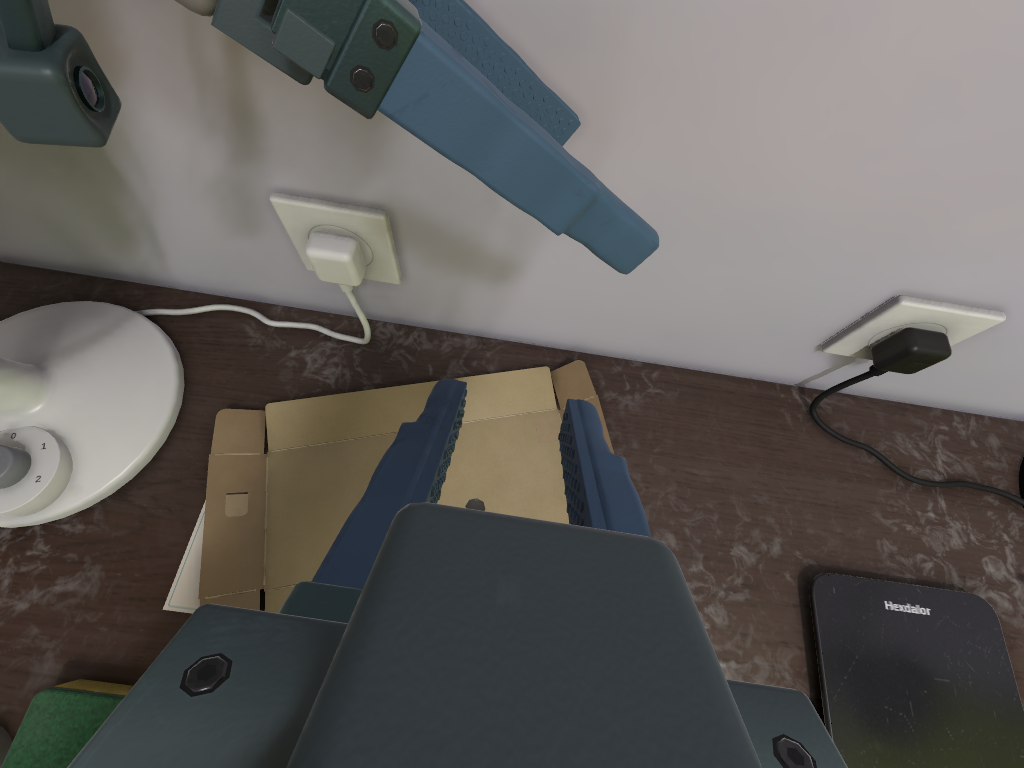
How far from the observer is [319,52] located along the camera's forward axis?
8.9 centimetres

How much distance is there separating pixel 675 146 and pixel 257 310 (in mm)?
416

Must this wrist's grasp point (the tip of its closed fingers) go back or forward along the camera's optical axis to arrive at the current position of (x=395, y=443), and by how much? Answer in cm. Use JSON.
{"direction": "back", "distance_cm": 5.0}

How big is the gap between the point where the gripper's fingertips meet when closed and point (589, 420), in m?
0.032

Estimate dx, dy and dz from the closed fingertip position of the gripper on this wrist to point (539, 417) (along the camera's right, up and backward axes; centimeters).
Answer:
(2.6, -2.3, -27.5)

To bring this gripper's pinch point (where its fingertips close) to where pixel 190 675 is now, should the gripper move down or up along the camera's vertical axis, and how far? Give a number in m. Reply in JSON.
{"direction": "down", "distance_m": 0.022}

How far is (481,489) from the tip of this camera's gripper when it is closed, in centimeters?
25.8

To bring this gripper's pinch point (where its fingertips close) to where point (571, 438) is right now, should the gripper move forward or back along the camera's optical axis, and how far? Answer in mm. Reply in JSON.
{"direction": "back", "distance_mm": 26}

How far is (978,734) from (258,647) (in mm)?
559

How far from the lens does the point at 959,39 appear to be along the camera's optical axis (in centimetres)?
19.1

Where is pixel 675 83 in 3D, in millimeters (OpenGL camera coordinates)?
(81, 149, -222)

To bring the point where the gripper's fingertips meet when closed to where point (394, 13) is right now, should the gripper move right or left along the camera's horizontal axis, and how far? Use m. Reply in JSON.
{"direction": "left", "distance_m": 0.023}

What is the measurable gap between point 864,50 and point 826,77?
0.050ft

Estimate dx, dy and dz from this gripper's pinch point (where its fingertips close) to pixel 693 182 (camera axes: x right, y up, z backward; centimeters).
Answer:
(11.0, 13.2, -10.4)

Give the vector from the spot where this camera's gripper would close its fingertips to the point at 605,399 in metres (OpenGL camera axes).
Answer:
(0.095, -0.006, -0.290)

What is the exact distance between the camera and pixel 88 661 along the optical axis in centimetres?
33.7

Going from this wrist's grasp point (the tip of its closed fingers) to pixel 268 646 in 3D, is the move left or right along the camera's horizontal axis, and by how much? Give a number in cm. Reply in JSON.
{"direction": "left", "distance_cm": 3.0}

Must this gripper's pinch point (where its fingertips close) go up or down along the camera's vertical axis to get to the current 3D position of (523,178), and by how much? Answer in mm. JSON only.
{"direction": "up", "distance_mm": 65}

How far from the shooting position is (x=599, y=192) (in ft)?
0.422

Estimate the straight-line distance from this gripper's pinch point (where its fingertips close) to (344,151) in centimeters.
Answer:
22.3
